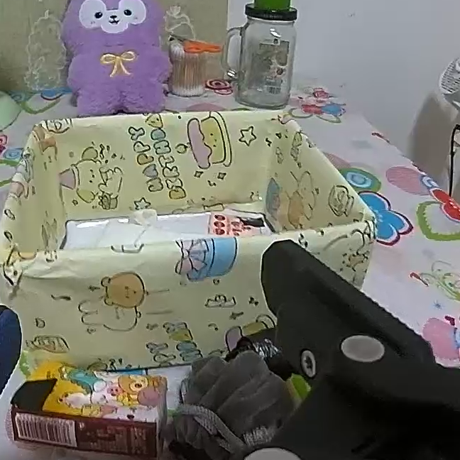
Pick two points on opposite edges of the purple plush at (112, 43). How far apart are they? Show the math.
True size ~ 12.4 cm
Opposite edges: (68, 49), (159, 37)
Size in the image = sqrt((159 - 68)**2 + (49 - 37)**2) = 92 px
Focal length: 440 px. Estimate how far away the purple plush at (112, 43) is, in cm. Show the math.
Depth = focal length * true size / size in the image = 440 * 12.4 / 92 = 59.3 cm
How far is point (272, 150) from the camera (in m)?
0.346
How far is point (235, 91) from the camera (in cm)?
66.2
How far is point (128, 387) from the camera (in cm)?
20.7
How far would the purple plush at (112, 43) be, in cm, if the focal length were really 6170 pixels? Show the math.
Depth = focal length * true size / size in the image = 6170 * 12.4 / 92 = 831.6 cm
